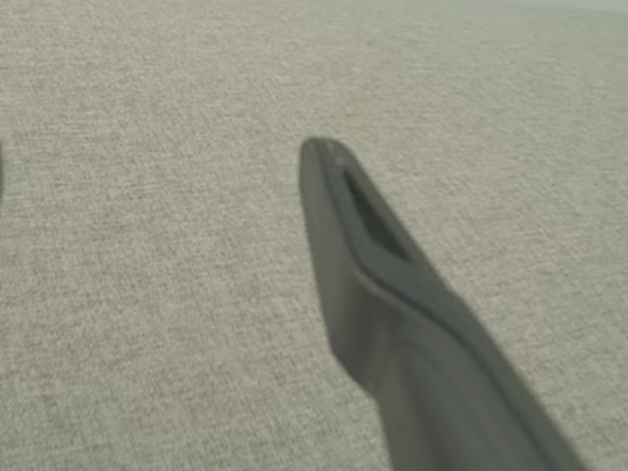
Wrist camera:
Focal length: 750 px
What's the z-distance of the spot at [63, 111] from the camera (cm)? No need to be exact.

23

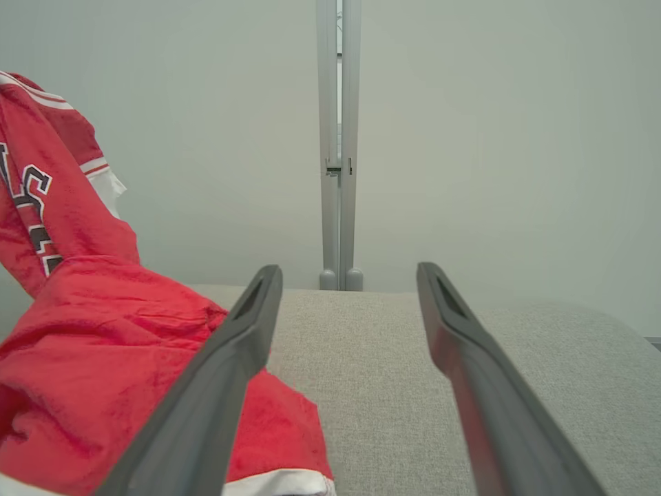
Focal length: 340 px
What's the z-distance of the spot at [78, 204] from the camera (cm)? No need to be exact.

29

